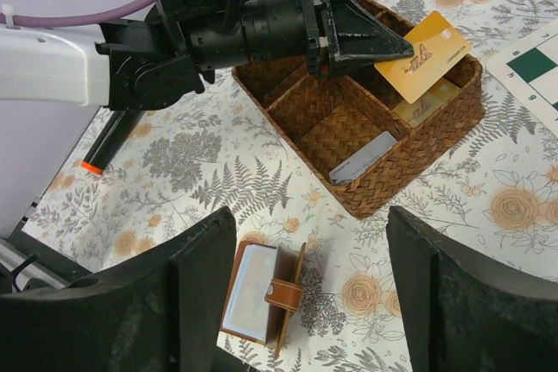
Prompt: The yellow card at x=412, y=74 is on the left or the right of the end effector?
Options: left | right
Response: right

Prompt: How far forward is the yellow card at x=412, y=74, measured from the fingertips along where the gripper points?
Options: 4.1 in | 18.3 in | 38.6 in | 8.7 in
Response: 8.7 in

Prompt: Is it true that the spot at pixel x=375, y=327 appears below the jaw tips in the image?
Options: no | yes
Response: yes

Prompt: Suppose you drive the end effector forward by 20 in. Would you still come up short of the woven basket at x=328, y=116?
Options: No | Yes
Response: No

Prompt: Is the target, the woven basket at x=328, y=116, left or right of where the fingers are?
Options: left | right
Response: right

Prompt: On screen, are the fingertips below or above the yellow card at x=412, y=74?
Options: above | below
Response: below

